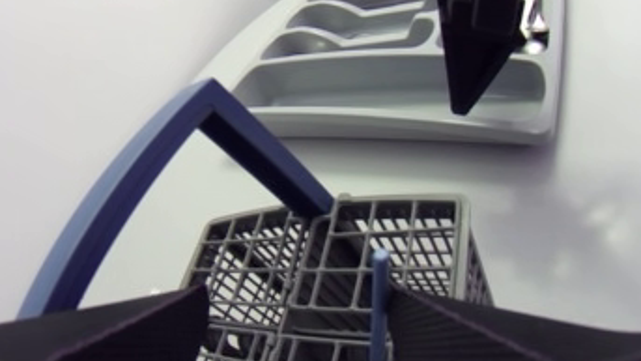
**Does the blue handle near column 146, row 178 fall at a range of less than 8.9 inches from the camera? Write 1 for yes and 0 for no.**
1

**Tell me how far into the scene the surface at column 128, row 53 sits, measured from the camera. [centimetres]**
approx. 66.0 centimetres

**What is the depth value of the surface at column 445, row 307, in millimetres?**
approx. 78 millimetres

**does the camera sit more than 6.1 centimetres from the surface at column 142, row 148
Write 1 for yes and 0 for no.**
1

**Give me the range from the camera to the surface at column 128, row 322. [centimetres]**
approx. 6.2 centimetres

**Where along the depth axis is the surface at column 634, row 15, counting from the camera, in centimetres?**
approx. 32.7 centimetres

